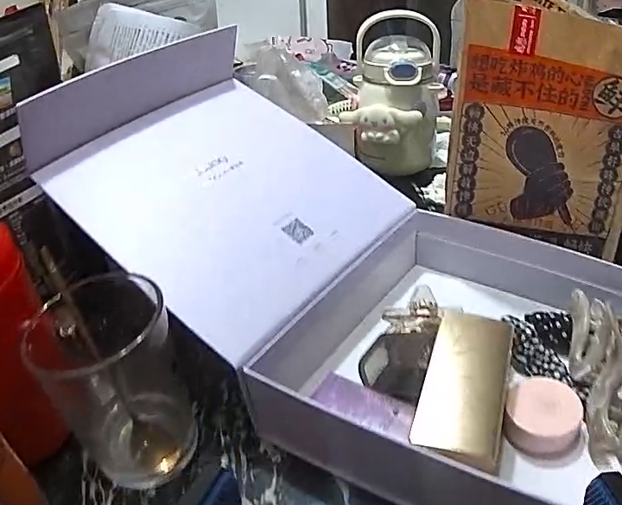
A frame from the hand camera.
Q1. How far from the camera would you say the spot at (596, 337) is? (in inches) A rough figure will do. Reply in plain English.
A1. The spot at (596, 337) appears at a camera distance of 11 inches.

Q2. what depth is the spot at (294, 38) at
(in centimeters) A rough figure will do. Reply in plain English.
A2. The estimated depth of the spot at (294, 38) from the camera is 99 centimeters.

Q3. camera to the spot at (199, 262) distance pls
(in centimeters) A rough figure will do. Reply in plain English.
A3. From the lens, the spot at (199, 262) is about 34 centimeters away.

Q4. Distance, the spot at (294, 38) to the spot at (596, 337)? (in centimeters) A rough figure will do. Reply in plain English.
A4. The real-world distance between the spot at (294, 38) and the spot at (596, 337) is approximately 88 centimeters.

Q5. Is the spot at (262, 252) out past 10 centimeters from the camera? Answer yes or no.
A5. yes

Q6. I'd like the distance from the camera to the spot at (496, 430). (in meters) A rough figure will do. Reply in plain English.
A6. From where the picture was taken, the spot at (496, 430) is about 0.24 meters away.

